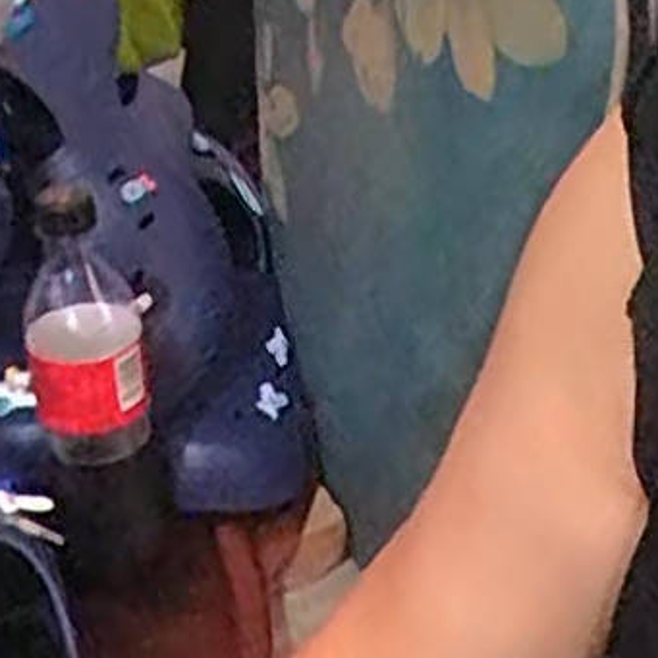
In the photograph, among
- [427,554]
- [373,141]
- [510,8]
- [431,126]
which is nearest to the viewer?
[427,554]

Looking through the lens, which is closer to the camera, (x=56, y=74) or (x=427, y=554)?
(x=427, y=554)

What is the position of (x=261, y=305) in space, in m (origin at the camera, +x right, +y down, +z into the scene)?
(-0.046, -0.016, 0.882)

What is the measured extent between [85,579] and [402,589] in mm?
353

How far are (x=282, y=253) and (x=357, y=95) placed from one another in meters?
0.175

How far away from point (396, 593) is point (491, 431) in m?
0.083

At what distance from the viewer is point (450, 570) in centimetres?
38.2

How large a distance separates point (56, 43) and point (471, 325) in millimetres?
394

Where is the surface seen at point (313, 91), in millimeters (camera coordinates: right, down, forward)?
(-10, -151, 821)

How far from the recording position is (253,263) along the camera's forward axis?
2.934ft

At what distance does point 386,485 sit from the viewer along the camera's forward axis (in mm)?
882

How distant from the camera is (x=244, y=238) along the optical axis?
91.4cm

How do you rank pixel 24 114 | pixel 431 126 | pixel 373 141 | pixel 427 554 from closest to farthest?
1. pixel 427 554
2. pixel 431 126
3. pixel 373 141
4. pixel 24 114

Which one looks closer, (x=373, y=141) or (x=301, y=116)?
(x=373, y=141)

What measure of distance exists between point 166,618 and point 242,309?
0.221 metres

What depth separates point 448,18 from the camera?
2.089 feet

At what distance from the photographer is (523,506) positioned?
13.62 inches

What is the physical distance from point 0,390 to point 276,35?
29.5cm

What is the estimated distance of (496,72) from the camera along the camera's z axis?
0.608 metres

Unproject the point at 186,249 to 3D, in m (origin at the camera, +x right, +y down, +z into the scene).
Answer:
(-0.093, -0.052, 0.843)

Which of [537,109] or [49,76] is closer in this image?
[537,109]

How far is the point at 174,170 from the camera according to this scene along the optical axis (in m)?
0.922

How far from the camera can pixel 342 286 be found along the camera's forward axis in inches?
33.00
